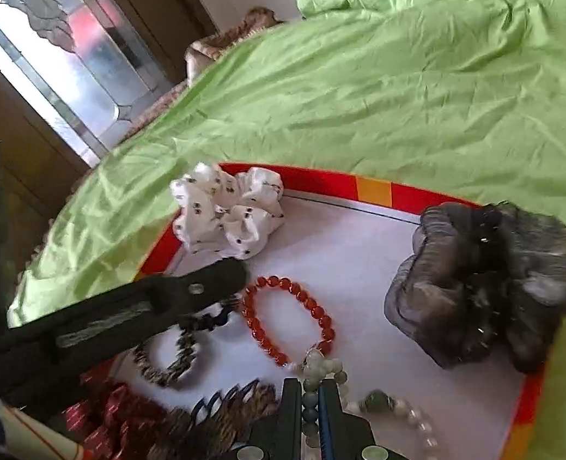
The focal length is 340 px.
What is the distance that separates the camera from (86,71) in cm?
73.9

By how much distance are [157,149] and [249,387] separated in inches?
13.64

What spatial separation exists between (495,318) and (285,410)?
0.102 meters

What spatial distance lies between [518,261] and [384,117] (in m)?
0.212

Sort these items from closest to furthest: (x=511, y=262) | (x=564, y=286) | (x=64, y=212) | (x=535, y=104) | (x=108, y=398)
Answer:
(x=564, y=286) → (x=511, y=262) → (x=108, y=398) → (x=535, y=104) → (x=64, y=212)

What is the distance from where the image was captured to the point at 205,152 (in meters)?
0.343

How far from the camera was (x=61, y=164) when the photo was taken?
756 mm

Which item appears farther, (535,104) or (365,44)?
(365,44)

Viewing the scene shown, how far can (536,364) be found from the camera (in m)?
0.110

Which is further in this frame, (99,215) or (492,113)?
(99,215)

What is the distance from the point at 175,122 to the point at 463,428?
18.96 inches

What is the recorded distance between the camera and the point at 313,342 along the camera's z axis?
180mm

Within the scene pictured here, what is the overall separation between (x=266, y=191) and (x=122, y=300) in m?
0.152

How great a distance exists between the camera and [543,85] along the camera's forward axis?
0.265 meters

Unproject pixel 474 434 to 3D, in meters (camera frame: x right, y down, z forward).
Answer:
(0.093, 0.094, 0.118)

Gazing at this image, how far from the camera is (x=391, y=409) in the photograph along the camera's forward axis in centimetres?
14.0

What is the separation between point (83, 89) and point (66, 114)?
8.2 centimetres

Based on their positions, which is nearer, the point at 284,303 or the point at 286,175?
the point at 284,303

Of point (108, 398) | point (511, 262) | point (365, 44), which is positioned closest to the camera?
point (511, 262)

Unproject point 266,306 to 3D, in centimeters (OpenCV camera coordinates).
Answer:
(-1.1, 4.8, 20.7)

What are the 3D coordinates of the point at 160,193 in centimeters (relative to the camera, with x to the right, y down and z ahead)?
(-12.8, -4.2, 33.6)

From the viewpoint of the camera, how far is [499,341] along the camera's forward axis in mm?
124

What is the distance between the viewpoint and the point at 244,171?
267 millimetres
